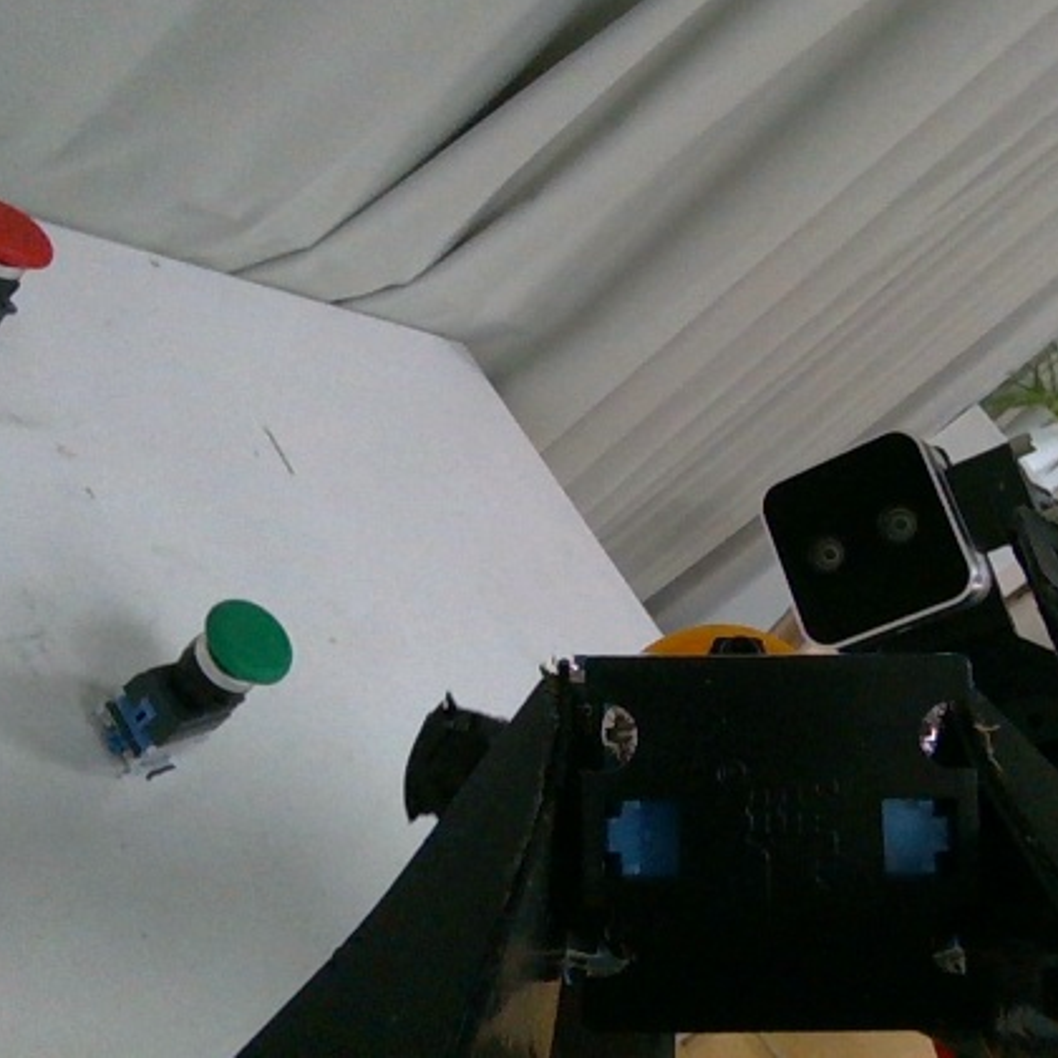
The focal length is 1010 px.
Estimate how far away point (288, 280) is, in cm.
73.6
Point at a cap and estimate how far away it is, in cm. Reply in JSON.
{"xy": [248, 643], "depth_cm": 38.7}
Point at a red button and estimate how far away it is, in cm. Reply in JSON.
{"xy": [3, 233], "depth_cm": 42.2}
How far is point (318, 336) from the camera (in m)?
0.758
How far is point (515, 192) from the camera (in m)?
0.801
